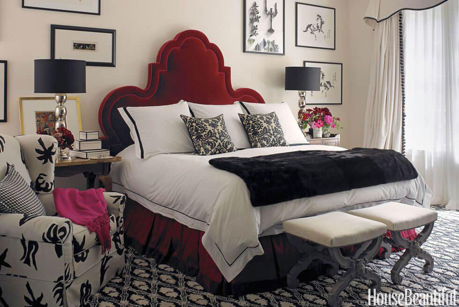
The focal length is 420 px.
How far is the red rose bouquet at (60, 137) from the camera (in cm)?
339.8
